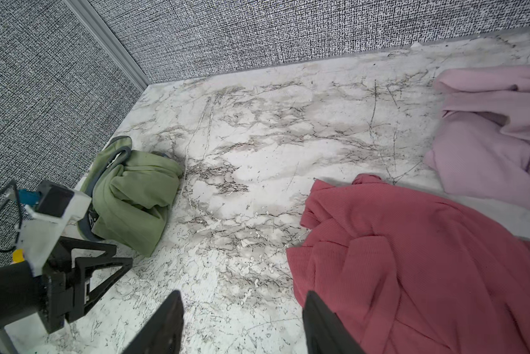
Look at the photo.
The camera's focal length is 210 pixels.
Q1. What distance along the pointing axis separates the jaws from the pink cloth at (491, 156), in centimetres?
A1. Along the gripper's pointing direction, the pink cloth at (491, 156) lies ahead of the fingertips by 14.0 cm.

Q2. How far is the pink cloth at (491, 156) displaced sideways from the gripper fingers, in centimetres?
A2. Compared with the fingertips, the pink cloth at (491, 156) sits off to the side by 25.4 cm to the right.

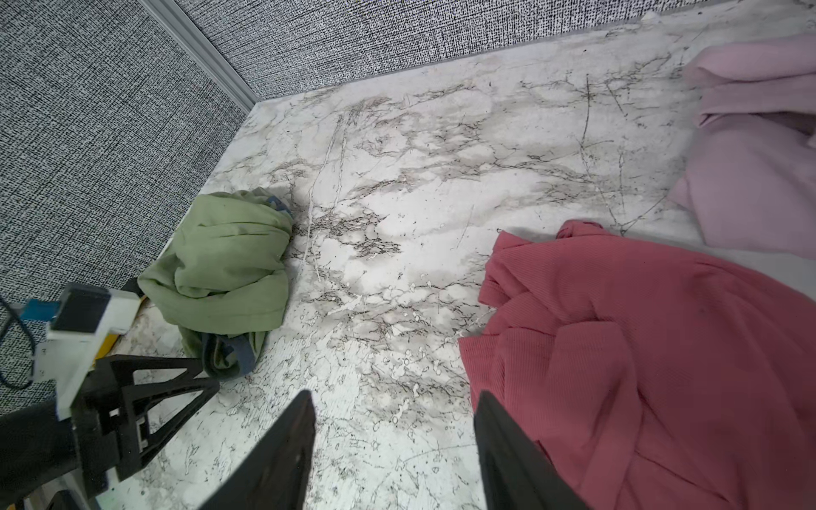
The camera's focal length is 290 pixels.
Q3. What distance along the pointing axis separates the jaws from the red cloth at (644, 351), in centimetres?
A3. Along the gripper's pointing direction, the red cloth lies ahead of the fingertips by 6.4 cm.

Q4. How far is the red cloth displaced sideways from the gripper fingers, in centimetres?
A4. Compared with the fingertips, the red cloth sits off to the side by 15.2 cm to the right.

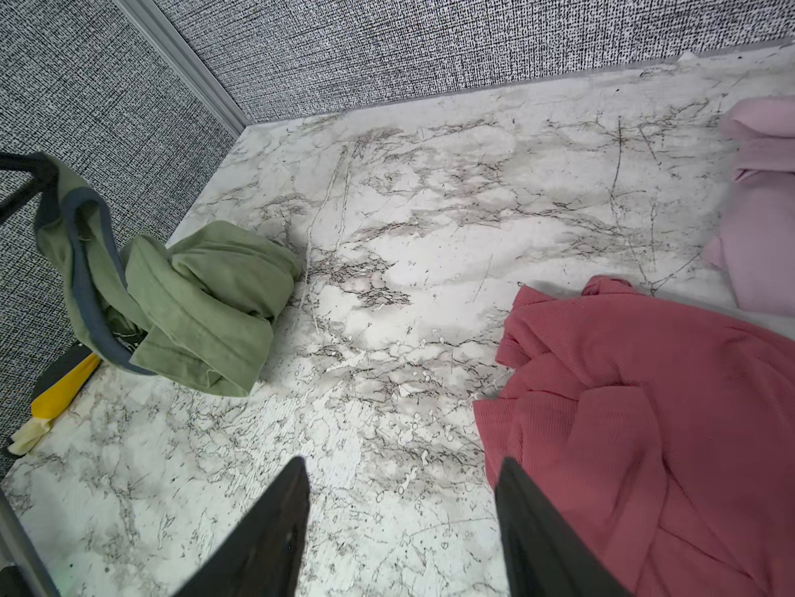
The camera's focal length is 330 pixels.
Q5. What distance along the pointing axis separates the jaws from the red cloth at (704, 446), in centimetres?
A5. Along the gripper's pointing direction, the red cloth at (704, 446) lies ahead of the fingertips by 6.3 cm.

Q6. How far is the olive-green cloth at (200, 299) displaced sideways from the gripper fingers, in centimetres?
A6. Compared with the fingertips, the olive-green cloth at (200, 299) sits off to the side by 19.3 cm to the left.

